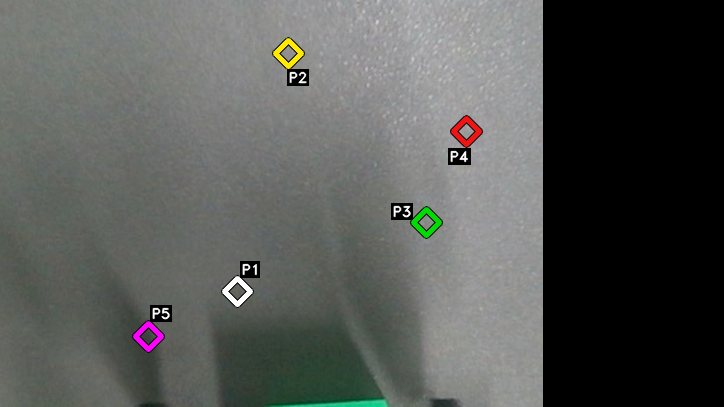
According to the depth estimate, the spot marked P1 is 6 inches from the camera.
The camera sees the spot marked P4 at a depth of 6 inches.
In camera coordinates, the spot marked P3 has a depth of 6 inches.
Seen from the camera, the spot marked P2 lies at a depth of 6 inches.
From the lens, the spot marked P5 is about 6 inches away.
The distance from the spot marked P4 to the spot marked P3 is 1 inch.
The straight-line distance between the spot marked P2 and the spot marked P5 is 3 inches.
